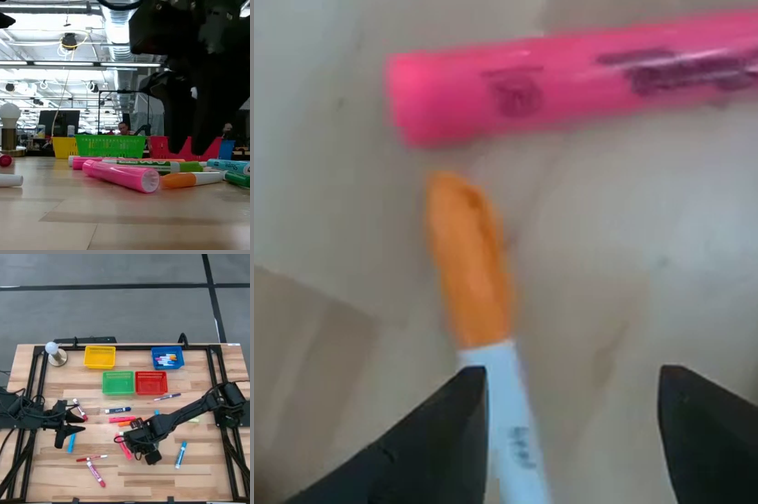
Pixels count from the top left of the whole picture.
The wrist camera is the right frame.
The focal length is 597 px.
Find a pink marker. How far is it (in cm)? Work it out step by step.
Pixel: (679, 61)
Endpoints: (683, 19), (695, 100)
Apparent span = √((695 - 683)² + (100 - 19)²) = 82 px
Actual span ≈ 1.6 cm
Depth = focal length · actual span / apparent span = 597 · 1.6 / 82 = 11.6 cm
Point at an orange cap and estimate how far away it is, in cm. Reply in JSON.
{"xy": [474, 281], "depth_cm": 12.5}
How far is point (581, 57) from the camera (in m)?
0.114
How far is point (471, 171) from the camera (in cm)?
13.2
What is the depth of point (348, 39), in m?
0.129
